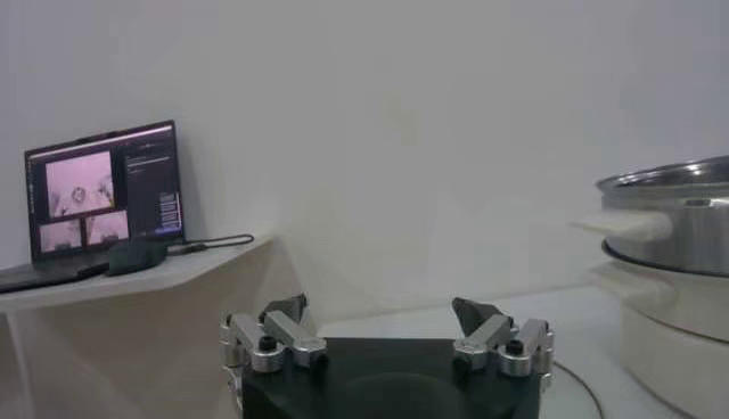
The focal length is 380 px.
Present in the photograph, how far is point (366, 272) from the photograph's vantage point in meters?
0.76

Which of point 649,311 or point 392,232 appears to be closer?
point 649,311

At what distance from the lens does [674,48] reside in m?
0.64

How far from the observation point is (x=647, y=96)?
0.65 meters

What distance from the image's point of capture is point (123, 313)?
2.776ft

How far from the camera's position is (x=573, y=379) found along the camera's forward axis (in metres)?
0.44

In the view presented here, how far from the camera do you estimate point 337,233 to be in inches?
30.01

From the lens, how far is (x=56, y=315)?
86.8cm

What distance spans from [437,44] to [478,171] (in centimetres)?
24.9

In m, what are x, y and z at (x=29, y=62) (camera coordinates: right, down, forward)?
(-0.743, -0.328, 0.818)

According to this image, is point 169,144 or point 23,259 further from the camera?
point 23,259

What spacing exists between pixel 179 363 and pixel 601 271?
857 millimetres

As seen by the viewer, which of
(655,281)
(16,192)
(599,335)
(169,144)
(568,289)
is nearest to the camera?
(655,281)

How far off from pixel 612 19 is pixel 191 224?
89.9cm

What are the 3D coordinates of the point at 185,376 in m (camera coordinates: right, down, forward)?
(-0.412, 0.374, 0.843)

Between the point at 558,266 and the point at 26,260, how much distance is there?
1.15 metres

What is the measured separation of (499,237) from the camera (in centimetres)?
71.6

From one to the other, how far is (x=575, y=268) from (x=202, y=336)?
0.79 m

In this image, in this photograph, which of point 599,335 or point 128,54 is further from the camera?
point 128,54

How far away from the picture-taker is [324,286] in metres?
0.78

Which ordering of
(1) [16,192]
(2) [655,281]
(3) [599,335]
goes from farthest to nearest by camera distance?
(1) [16,192] → (3) [599,335] → (2) [655,281]

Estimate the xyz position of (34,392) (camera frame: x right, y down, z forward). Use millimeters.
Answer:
(-801, 436, 898)

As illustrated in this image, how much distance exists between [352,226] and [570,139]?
1.436ft
